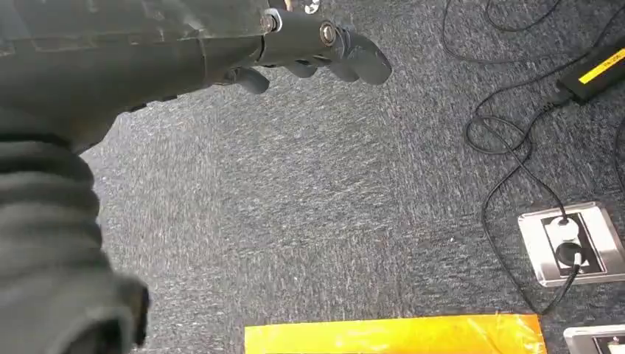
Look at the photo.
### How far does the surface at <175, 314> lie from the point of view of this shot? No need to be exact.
0.86m

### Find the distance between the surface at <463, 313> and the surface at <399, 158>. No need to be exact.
0.30m

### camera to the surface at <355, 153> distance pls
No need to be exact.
0.69m

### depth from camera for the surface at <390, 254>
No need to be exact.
0.60m

